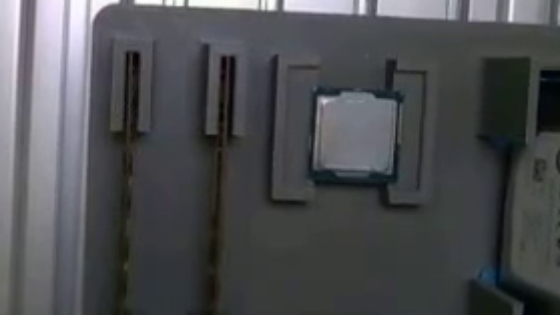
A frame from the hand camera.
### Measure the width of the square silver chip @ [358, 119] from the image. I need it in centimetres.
3.4 centimetres

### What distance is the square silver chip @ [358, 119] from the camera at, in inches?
12.2 inches

